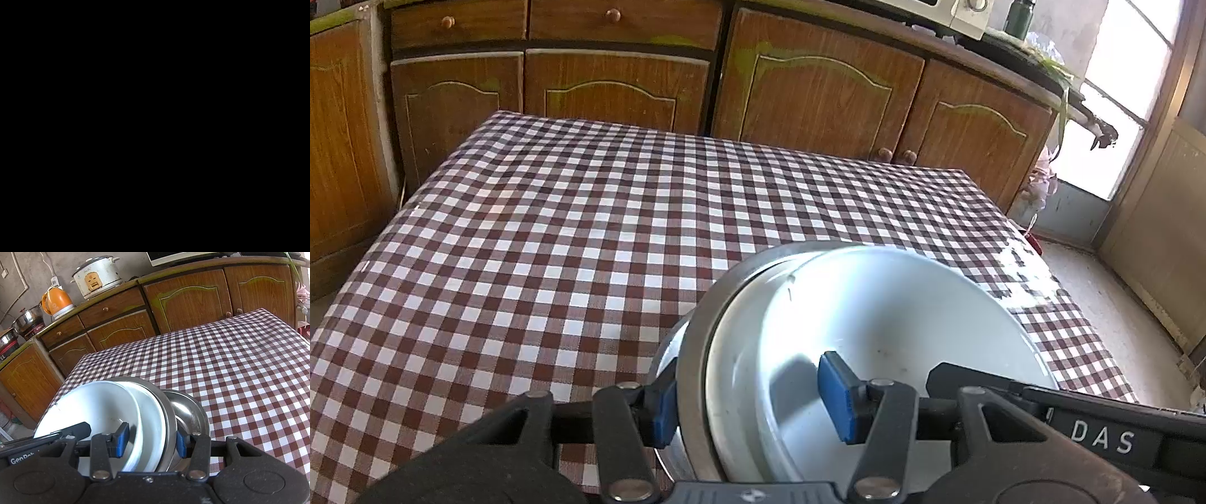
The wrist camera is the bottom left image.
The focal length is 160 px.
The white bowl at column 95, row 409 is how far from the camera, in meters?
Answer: Depth: 0.165 meters.
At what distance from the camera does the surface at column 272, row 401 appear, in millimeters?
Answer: It's roughly 250 millimeters from the lens.
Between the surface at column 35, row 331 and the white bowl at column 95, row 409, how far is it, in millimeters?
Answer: Around 1251 millimeters, point to point.
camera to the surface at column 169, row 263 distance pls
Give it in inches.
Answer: Its depth is about 25.3 inches.
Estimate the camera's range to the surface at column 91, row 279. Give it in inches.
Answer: It's roughly 29.3 inches from the lens.
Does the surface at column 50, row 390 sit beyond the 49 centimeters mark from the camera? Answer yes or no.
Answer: Yes.
